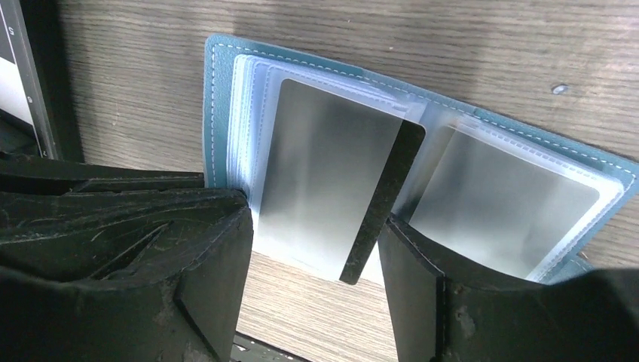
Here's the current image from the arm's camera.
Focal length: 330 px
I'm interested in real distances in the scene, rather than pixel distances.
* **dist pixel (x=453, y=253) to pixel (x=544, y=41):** 7cm
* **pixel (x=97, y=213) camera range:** 10cm
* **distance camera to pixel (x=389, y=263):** 13cm
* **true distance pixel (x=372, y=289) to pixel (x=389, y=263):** 6cm
